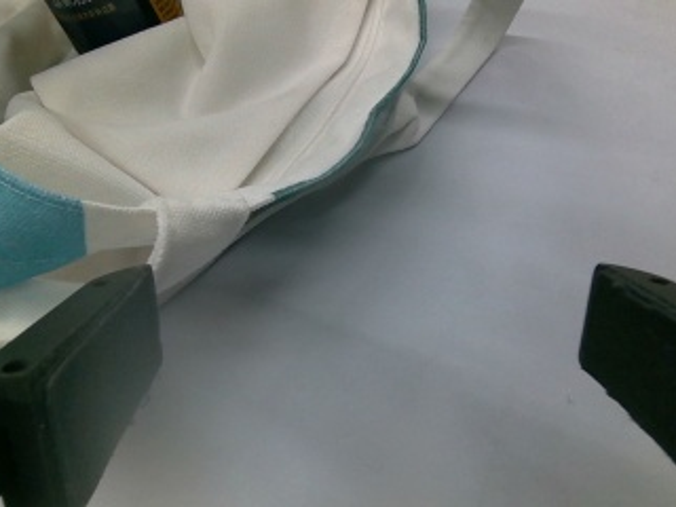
Q: Say which is nearer to the lens: point (x=216, y=201) or point (x=643, y=66).
A: point (x=216, y=201)
Q: Is point (x=512, y=457) set back farther from the camera than point (x=49, y=241)?
A: yes
Q: How far is point (x=85, y=24) from me, looking through this camera? (in millimeters)
A: 193
Q: Give the depth of point (x=193, y=400) relative to the camera. (in millimeters)
A: 152
